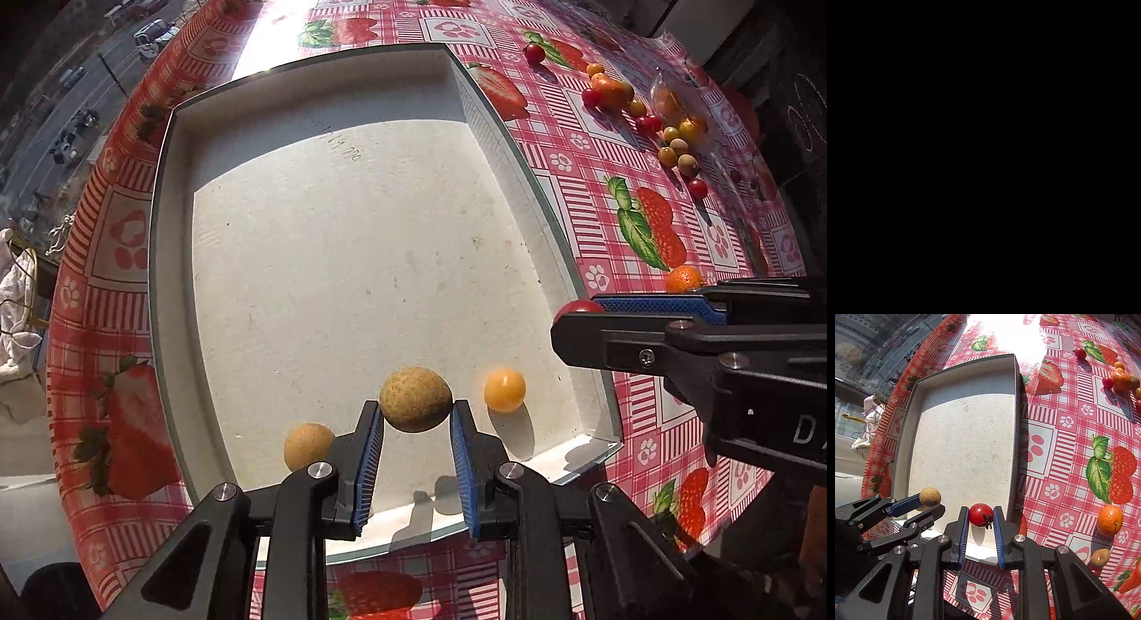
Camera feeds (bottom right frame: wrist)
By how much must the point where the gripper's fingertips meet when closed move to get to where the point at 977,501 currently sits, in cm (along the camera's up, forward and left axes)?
(-0.3, 6.5, 0.8)

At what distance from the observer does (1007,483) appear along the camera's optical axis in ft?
0.596

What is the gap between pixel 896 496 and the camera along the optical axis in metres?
0.223

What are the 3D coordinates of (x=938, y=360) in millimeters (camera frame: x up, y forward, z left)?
(275, 283, 121)

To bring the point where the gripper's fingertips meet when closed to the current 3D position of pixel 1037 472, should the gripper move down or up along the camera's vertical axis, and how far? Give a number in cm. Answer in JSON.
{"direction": "up", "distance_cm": 3.7}

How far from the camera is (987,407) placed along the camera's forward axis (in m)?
0.208

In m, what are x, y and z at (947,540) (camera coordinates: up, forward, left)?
(-0.042, 0.074, 0.023)

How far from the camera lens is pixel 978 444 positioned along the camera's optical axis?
0.204 meters

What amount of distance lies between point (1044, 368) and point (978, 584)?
36.7 centimetres

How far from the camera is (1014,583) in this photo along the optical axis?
15.5 centimetres

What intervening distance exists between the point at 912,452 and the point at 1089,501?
30.5 centimetres

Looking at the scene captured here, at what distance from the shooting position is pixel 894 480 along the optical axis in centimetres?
22.2

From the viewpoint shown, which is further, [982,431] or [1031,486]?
[982,431]

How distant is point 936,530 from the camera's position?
21.0cm

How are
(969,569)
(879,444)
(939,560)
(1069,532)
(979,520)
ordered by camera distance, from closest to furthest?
(939,560) < (979,520) < (1069,532) < (969,569) < (879,444)

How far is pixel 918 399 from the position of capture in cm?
25.4

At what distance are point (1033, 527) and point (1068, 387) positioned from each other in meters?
0.208

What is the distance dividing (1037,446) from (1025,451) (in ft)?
0.055

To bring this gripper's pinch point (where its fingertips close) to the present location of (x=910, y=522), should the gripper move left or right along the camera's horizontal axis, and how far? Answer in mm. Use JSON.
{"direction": "left", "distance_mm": 73}

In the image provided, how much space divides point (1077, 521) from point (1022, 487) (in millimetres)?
87

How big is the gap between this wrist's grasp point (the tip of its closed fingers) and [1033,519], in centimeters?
7.7

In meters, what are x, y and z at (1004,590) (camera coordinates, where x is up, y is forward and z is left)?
(-0.183, 0.156, -0.028)

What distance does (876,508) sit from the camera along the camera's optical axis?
0.425 ft

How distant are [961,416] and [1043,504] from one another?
0.180m

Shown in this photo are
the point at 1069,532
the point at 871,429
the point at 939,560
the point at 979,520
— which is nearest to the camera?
the point at 939,560

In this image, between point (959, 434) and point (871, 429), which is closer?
point (959, 434)

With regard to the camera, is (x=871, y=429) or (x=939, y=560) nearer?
(x=939, y=560)
